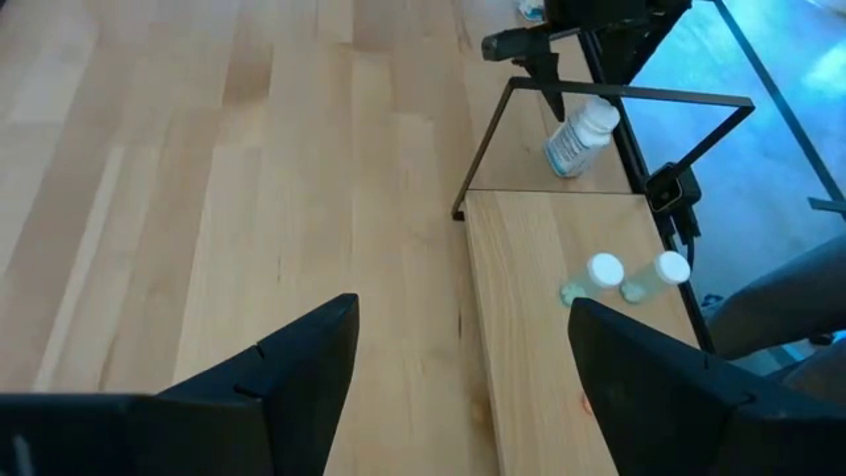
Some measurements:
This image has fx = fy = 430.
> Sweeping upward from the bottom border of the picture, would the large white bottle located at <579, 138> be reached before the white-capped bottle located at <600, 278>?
no
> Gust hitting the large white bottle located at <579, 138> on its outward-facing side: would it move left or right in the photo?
left
